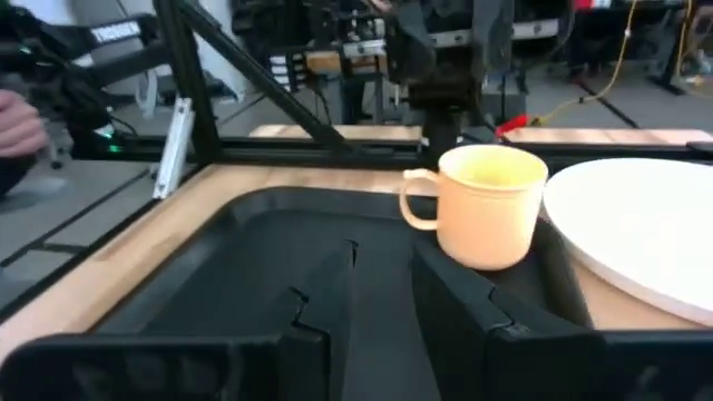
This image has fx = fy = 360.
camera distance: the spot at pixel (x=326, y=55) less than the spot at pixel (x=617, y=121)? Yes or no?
Yes.

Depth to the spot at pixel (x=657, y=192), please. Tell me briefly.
39.5cm.

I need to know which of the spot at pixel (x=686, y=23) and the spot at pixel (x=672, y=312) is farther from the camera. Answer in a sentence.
The spot at pixel (x=686, y=23) is further.

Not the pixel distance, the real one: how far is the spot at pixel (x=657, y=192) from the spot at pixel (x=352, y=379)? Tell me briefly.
About 39.1cm, straight-line.

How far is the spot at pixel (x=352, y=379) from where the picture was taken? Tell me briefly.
About 24.5cm.

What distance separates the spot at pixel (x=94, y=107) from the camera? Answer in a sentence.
The spot at pixel (x=94, y=107) sits about 59.6cm away.

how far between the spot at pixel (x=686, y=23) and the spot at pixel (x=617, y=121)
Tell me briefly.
approx 161.4cm

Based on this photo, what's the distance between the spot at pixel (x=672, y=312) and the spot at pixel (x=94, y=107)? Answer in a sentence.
I get 78.2cm.

